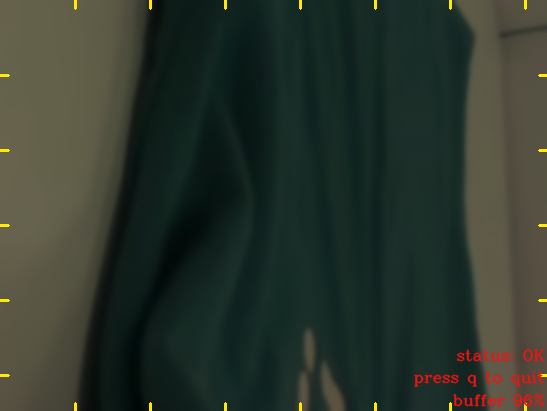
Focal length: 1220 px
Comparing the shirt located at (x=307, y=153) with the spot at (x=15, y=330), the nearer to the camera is the spot at (x=15, y=330).
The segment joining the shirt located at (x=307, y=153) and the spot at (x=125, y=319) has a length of 19.1cm.
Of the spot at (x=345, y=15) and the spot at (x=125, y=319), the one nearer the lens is the spot at (x=125, y=319).
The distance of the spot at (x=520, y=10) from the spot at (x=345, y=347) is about 95.7cm.
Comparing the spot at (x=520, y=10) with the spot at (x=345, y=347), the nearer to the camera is the spot at (x=345, y=347).
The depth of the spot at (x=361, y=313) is 47.3cm.
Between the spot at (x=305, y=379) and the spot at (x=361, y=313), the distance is 9.1cm.
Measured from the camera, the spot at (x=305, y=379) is 38.6cm away.
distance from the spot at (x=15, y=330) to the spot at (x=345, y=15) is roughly 32.9cm
